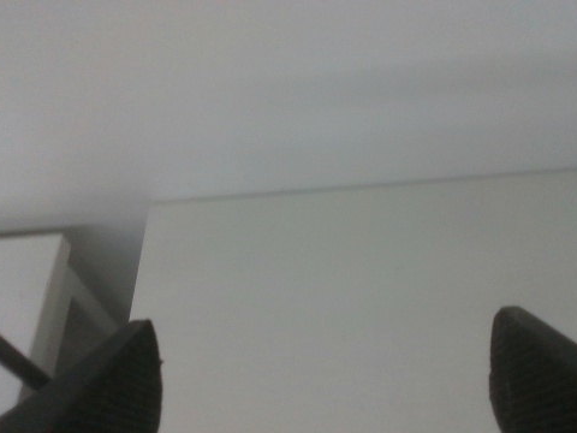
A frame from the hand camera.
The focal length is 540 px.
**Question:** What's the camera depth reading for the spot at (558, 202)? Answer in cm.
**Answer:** 60.7 cm

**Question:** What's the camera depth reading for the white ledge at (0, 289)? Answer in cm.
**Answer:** 65.3 cm

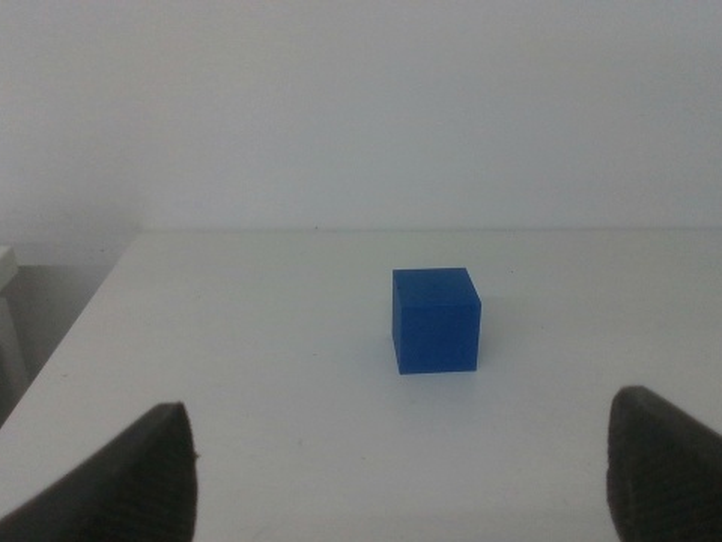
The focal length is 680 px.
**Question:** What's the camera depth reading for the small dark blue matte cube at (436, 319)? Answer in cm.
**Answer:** 41.4 cm

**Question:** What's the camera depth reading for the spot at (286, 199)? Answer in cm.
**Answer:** 64.1 cm

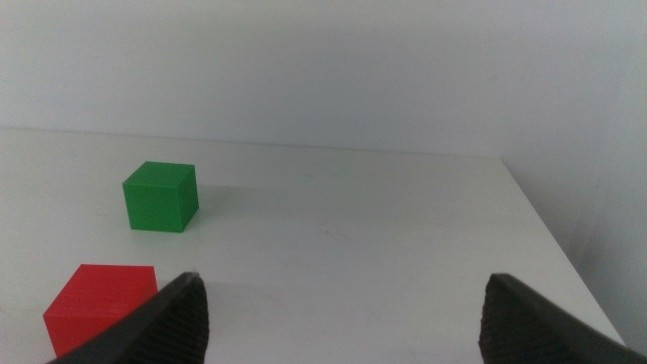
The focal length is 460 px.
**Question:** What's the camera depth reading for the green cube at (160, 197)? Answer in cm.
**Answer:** 42.5 cm

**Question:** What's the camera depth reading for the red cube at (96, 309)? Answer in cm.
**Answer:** 27.0 cm

